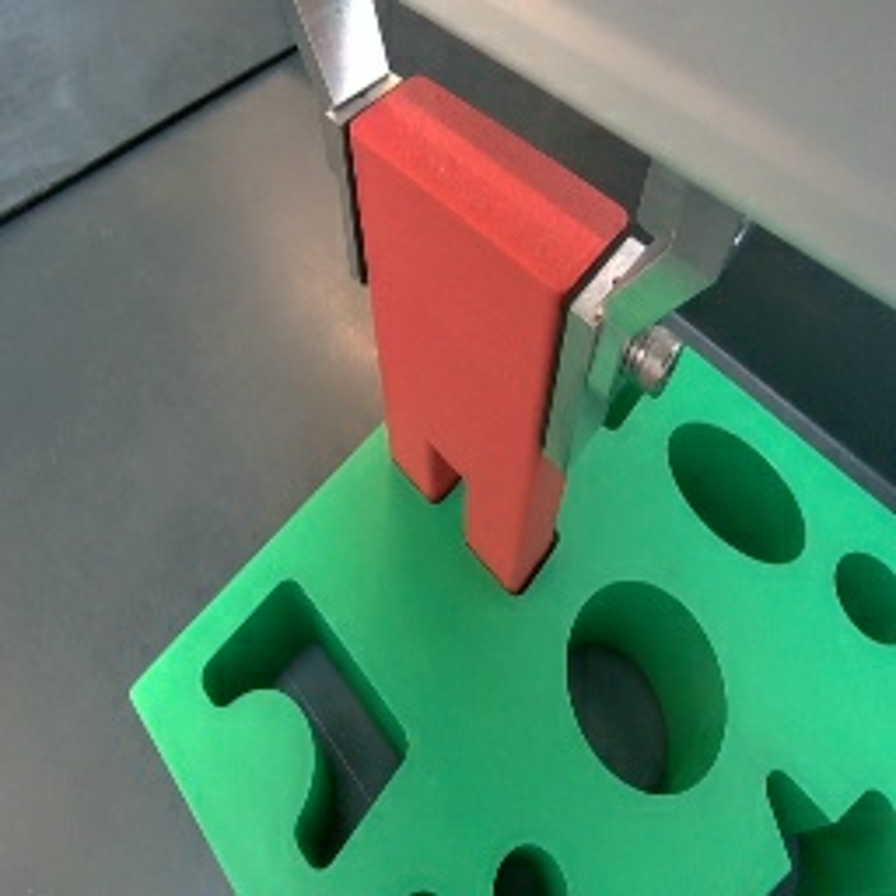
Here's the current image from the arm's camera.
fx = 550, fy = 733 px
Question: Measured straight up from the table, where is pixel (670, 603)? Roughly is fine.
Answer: 44 mm

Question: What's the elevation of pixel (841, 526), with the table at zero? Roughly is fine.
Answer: 47 mm

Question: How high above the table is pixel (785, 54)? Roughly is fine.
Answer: 193 mm

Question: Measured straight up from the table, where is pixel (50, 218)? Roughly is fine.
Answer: 0 mm

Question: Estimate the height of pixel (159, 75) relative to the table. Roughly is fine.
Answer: 17 mm

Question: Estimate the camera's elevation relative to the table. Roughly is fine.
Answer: 223 mm

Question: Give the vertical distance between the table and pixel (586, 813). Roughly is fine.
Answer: 48 mm

